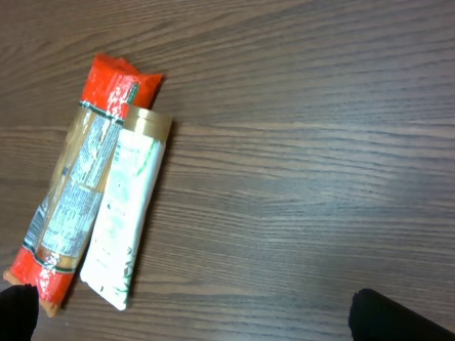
* **the white bottle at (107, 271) left/right of gripper:** Left.
* **the white bottle forward offset from the jaw tips along the tool axis:** 21.6 cm.
